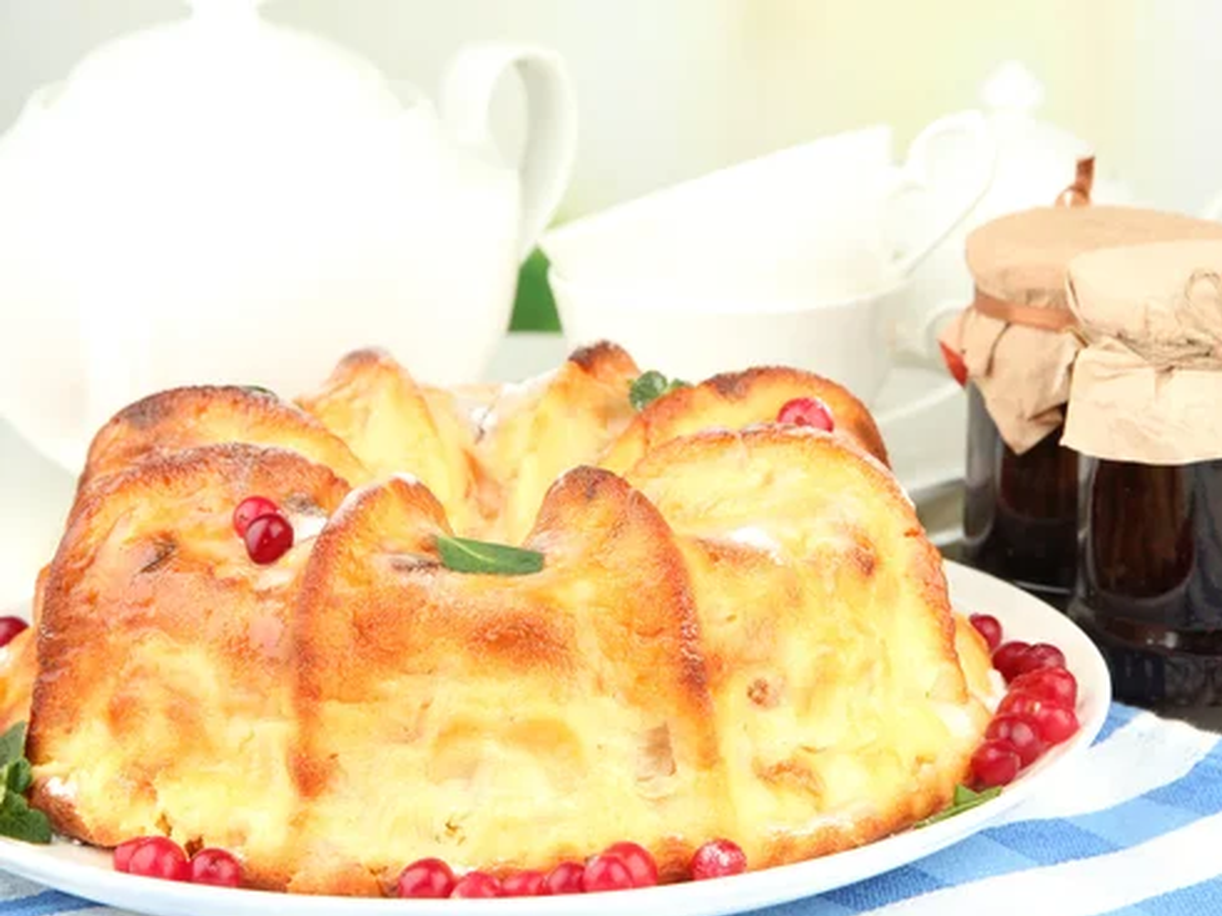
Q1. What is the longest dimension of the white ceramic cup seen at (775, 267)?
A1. The real-world length of the white ceramic cup seen at (775, 267) comes to approximately 12.5 cm.

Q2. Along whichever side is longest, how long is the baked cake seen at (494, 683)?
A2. The overall length of the baked cake seen at (494, 683) works out to 20.5 cm.

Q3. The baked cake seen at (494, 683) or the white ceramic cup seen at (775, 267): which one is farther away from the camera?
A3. In this photo, of the baked cake seen at (494, 683) and the white ceramic cup seen at (775, 267), the more distant one is the white ceramic cup.

